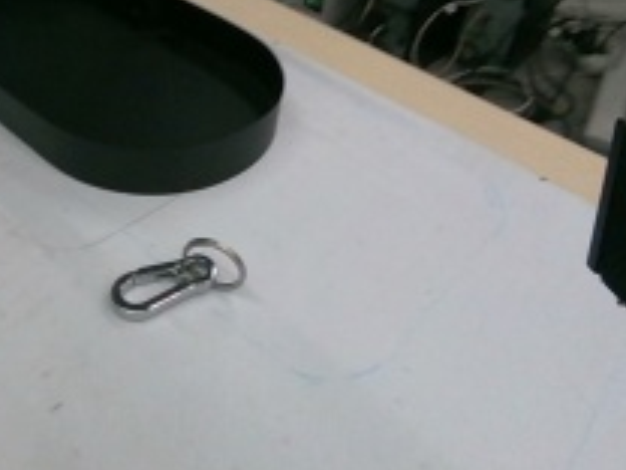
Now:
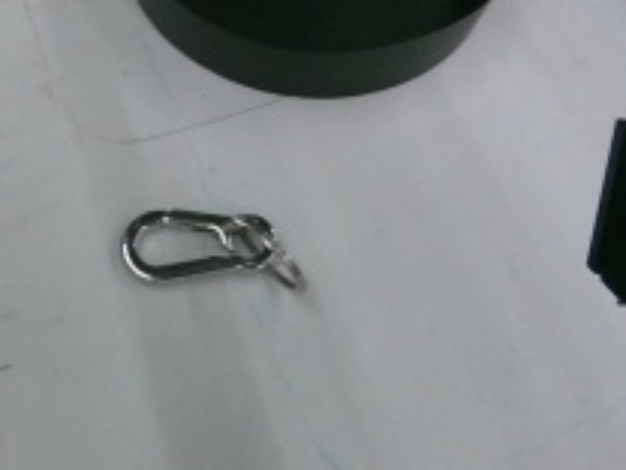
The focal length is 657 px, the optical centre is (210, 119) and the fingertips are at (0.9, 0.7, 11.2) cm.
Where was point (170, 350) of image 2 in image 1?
[171, 353]
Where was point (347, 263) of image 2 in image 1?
[262, 267]
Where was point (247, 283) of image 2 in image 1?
[205, 297]
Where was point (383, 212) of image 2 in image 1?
[270, 235]
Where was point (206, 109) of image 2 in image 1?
[131, 214]
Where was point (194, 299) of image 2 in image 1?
[173, 319]
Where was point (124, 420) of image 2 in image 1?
[160, 404]
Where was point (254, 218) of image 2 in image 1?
[195, 255]
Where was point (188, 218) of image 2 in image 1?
[150, 271]
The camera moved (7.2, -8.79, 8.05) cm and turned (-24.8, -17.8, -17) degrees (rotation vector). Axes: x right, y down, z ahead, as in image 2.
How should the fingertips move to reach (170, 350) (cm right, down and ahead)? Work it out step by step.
Same point in image 1: (171, 353)
Lens distortion: small
With the camera's turn undone = (171, 353) rotated by (24.8, 17.8, 17) degrees = (352, 72)
Parallax in y = 72 - 350 = -278 px
Pixels from centre = 72 - 119 = -47 px
Depth = (focal length · move down - pixels from centre · move ahead) / parallax = (657 · (-8.79) - (-47) · 8.05) / (-278) = (-5775.03 - (-378.35)) / (-278) = -5396.68 / (-278) = 19.4 cm
Right of the camera = (x - centre x) · depth / focal length = (170 - 210) · 19.4 / 657 = -1.2 cm
Down from the camera = (y - centre y) · depth / focal length = (350 - 119) · 19.4 / 657 = 6.8 cm
Offset = (right, down, depth) - fingertips = (-1.2, 6.8, 19.4) - (0.9, 0.7, 11.2) = (-2.1, 6.1, 8.2) cm
Would the fingertips close on that exact spot? no
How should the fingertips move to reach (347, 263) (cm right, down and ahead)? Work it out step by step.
Same point in image 1: (262, 267)
Lens distortion: small
With the camera's turn undone = (262, 267) rotated by (24.8, 17.8, 17) degrees = (473, 22)
Parallax in y = 22 - 263 = -241 px
Pixels from centre = 22 - 119 = -97 px
Depth = (focal length · move down - pixels from centre · move ahead) / parallax = (657 · (-8.79) - (-97) · 8.05) / (-241) = (-5775.03 - (-780.85)) / (-241) = -4994.18 / (-241) = 20.7 cm
Right of the camera = (x - centre x) · depth / focal length = (347 - 210) · 20.7 / 657 = 4.3 cm
Down from the camera = (y - centre y) · depth / focal length = (263 - 119) · 20.7 / 657 = 4.5 cm
Offset = (right, down, depth) - fingertips = (4.3, 4.5, 20.7) - (0.9, 0.7, 11.2) = (3.4, 3.8, 9.5) cm
Would the fingertips close on that exact spot? no
